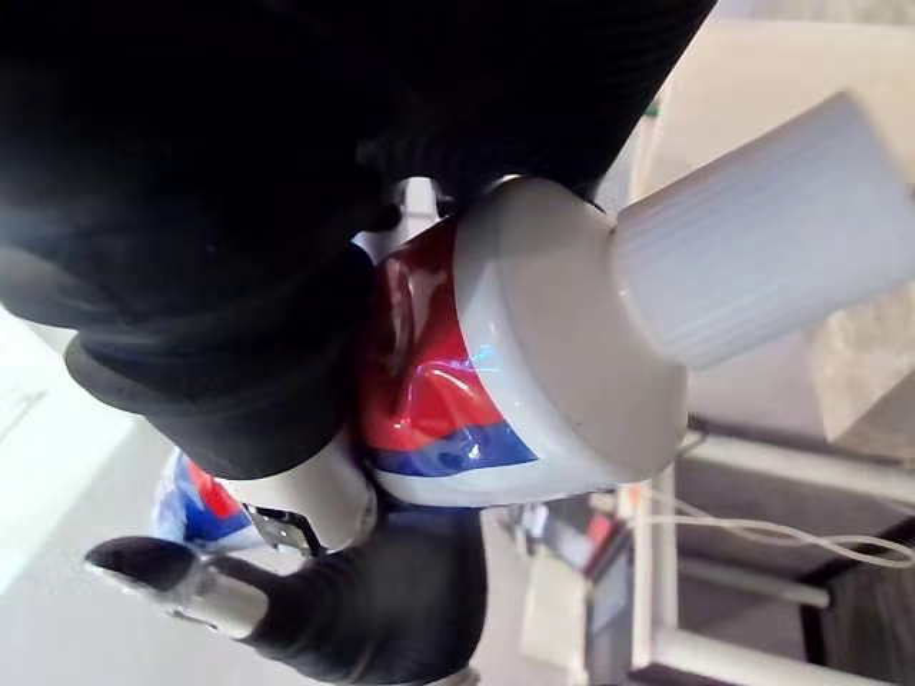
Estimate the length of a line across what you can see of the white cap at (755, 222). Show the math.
Real span ≈ 2.7 cm
Edges: (721, 158), (809, 323)
Span in the image = √((809 - 721)² + (323 - 158)²) = 187 px
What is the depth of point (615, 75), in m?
0.056
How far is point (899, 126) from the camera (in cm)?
18.5
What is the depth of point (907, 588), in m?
0.954
